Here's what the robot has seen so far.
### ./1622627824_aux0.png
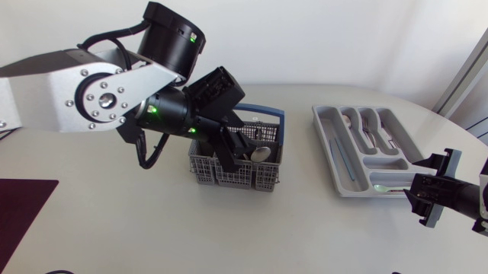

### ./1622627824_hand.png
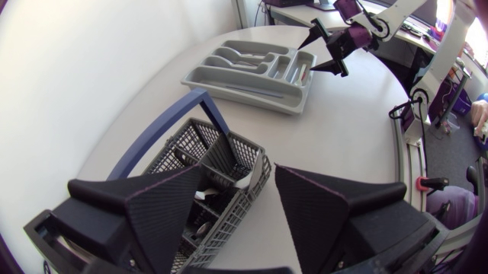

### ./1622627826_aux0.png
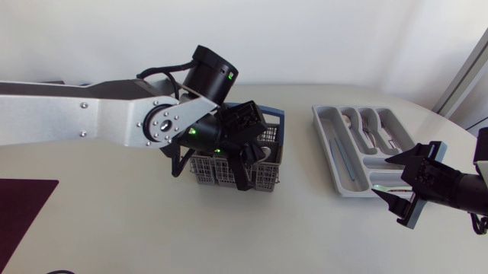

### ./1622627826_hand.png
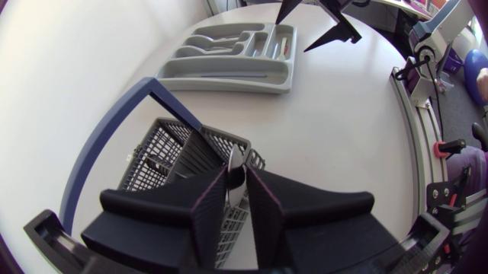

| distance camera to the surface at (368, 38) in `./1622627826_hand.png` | 387 millimeters |
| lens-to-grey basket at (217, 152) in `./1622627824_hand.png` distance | 267 millimeters |
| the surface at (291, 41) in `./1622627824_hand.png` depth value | 654 millimeters |
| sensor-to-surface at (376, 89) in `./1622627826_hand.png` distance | 288 millimeters |
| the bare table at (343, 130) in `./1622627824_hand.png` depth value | 351 millimeters |
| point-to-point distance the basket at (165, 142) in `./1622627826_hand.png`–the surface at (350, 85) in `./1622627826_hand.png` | 382 millimeters |
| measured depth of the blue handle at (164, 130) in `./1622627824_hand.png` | 158 millimeters |
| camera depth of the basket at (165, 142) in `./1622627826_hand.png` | 248 millimeters |
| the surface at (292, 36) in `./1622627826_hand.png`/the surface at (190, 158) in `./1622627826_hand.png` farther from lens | the surface at (292, 36) in `./1622627826_hand.png` |
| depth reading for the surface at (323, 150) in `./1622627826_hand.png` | 261 millimeters |
